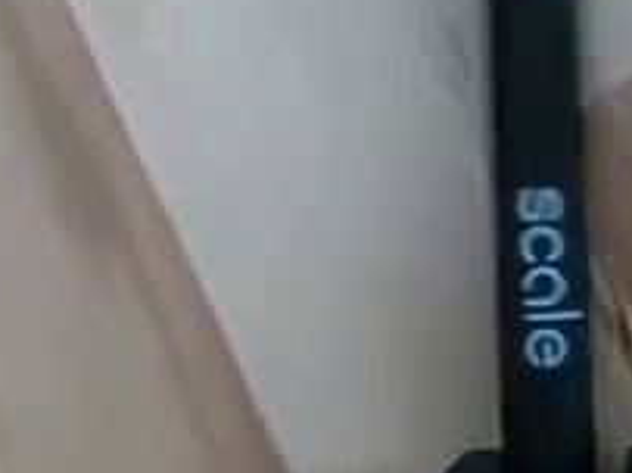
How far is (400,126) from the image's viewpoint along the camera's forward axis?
0.360 feet

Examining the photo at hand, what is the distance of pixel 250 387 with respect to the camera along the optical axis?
4.58 inches

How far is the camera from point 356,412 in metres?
0.11

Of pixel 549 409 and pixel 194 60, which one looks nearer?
pixel 549 409

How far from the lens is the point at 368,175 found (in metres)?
0.11

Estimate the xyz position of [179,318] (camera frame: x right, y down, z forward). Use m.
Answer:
(-0.015, 0.010, 0.120)

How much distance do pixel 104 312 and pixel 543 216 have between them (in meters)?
0.06

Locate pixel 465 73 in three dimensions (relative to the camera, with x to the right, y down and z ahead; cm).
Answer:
(1.6, -1.7, 10.7)

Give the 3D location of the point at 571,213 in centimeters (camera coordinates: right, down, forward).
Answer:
(2.6, -0.2, 10.1)

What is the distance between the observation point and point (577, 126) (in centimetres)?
10.1

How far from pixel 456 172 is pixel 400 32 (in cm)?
1.7

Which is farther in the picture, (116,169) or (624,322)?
(116,169)

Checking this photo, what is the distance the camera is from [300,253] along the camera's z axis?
0.374ft

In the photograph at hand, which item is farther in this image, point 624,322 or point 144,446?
point 144,446

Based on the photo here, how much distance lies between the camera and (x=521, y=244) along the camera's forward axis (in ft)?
0.34

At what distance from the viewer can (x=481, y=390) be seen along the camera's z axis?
10.7cm

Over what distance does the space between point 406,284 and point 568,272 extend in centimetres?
1.8

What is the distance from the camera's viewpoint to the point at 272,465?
4.55 inches

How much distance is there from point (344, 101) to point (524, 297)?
3.0 centimetres

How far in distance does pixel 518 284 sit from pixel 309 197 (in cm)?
2.6

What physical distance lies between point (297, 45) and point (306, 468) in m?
0.05
